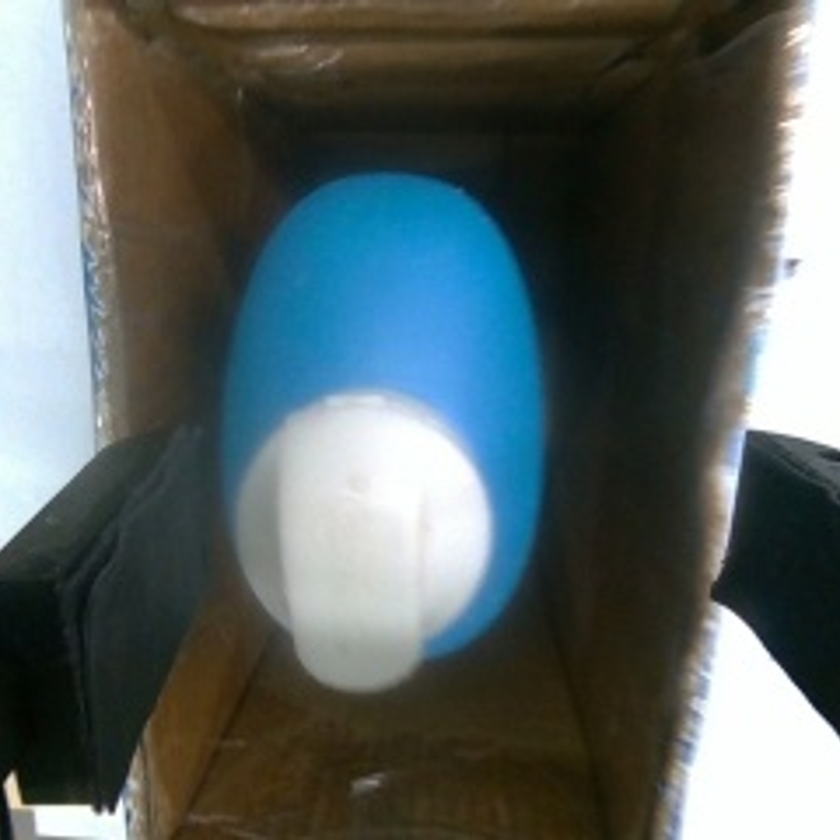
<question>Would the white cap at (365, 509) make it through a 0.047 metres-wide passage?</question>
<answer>yes</answer>
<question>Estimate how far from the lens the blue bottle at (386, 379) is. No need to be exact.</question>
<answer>about 11 centimetres</answer>
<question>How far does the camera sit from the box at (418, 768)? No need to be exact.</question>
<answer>about 17 centimetres</answer>
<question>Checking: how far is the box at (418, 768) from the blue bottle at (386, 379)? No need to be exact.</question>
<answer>about 11 centimetres</answer>
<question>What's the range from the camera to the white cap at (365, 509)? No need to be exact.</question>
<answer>about 9 centimetres</answer>
